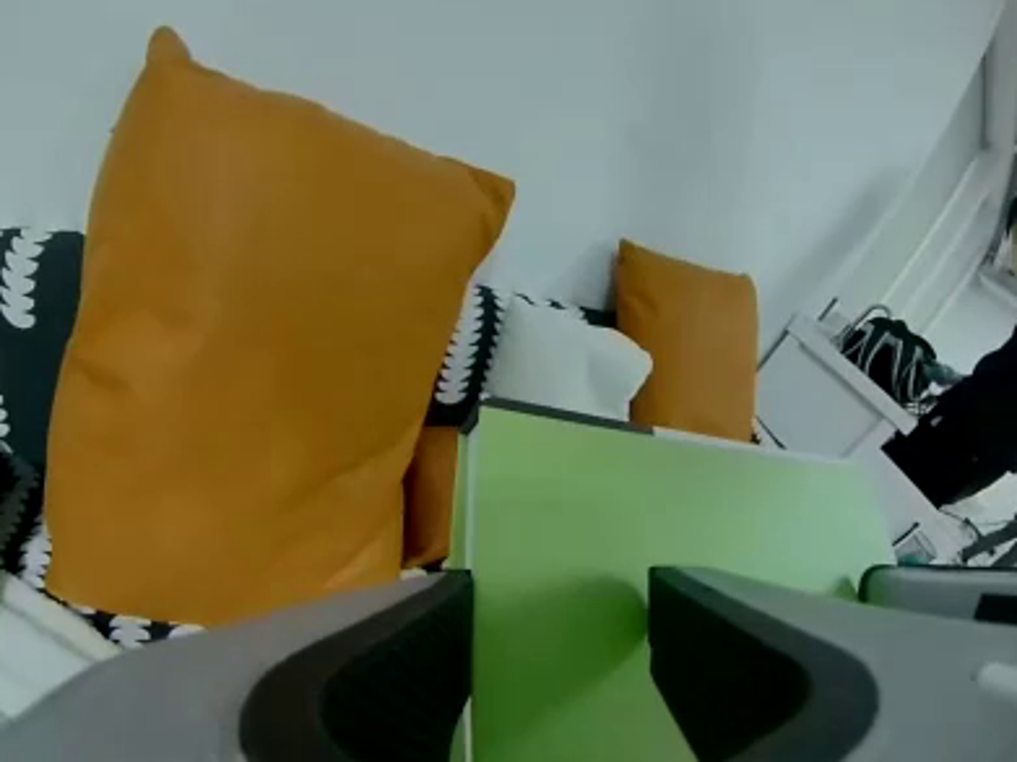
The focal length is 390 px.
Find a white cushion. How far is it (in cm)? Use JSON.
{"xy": [552, 360], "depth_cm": 52.8}
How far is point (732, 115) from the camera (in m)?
0.548
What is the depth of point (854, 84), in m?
0.612
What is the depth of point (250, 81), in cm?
25.7
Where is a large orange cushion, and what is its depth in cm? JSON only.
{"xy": [282, 263], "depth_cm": 24.0}
